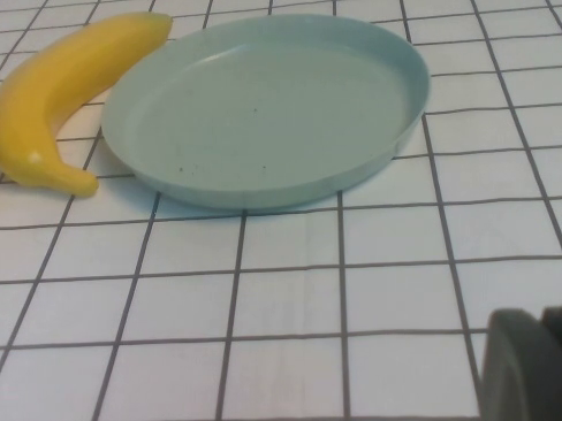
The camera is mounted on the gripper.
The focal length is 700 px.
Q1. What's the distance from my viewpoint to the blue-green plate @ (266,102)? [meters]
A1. roughly 0.419 metres

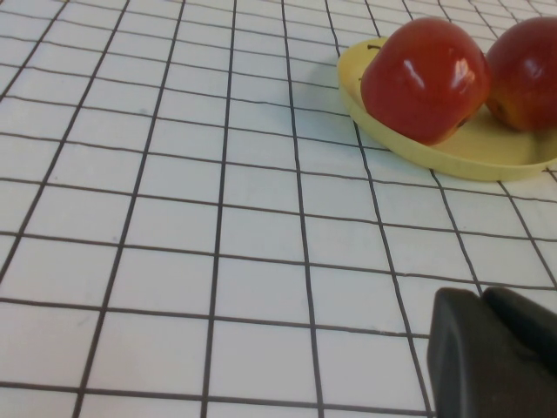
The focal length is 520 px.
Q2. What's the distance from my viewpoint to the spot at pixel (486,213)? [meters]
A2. roughly 0.336 metres

